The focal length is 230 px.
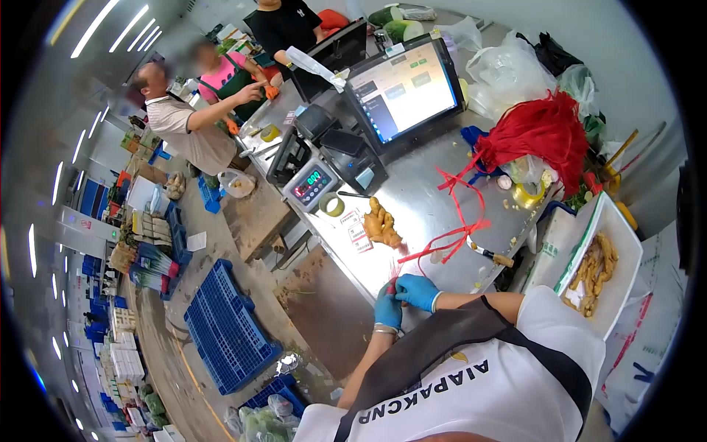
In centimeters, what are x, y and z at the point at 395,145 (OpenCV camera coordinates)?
(18.9, -29.7, 87.5)

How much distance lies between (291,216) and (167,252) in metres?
2.523

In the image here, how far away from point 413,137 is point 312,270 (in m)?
0.777

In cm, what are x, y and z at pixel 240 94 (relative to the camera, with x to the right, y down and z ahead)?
(-52.4, -59.9, 88.6)

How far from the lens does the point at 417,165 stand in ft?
2.687

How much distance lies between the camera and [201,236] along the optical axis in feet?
8.268

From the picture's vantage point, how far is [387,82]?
0.636 m

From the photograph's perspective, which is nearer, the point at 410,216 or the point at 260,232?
the point at 410,216

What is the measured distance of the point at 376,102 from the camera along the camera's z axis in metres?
0.682

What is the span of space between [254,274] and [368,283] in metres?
1.582

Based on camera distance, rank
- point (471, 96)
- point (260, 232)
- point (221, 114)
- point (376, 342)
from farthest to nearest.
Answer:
point (260, 232) → point (221, 114) → point (471, 96) → point (376, 342)

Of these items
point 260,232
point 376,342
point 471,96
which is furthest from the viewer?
point 260,232

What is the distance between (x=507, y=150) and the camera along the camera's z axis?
22.75 inches

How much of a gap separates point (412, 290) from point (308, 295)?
0.681 meters

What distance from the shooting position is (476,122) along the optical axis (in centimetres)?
80.5

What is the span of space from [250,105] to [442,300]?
1507 millimetres

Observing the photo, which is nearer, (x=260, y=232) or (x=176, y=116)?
(x=176, y=116)

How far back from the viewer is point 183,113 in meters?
0.827

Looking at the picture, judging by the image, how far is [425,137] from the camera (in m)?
0.831

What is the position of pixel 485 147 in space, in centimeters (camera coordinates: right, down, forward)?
(42.7, -22.4, 58.8)

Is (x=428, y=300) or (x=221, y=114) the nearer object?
(x=428, y=300)

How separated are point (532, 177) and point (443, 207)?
352 mm

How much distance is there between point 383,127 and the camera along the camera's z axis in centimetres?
74.9
